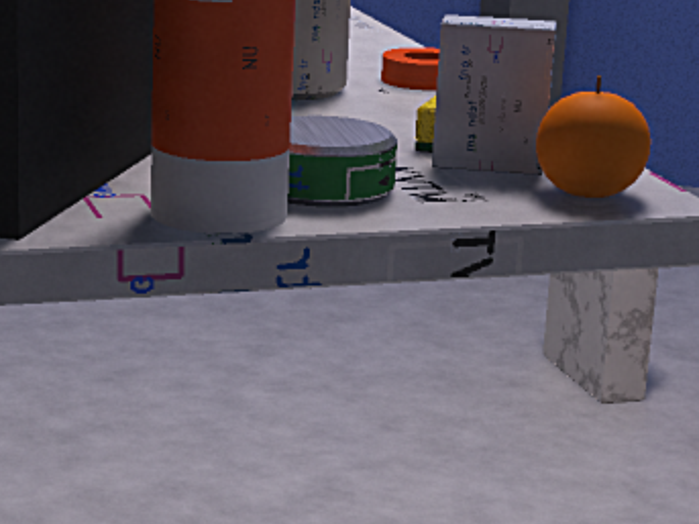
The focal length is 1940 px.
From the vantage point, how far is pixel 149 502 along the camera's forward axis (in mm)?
2438

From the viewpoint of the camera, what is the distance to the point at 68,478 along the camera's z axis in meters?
2.497

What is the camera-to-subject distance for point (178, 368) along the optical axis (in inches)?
114.48

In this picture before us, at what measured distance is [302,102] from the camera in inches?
53.59

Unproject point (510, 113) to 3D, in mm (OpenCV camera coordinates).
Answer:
(97, -90, 1188)

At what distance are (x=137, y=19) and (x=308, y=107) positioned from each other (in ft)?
0.732

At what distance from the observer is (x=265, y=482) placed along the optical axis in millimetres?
2519

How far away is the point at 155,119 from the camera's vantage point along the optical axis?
1049 mm

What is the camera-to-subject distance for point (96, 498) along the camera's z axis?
244.1 cm

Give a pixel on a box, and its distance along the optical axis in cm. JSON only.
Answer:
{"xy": [492, 92], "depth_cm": 118.5}

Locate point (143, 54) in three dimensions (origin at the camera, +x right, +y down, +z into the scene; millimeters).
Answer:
(-124, -125, 1169)

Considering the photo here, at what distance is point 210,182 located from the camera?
1037mm
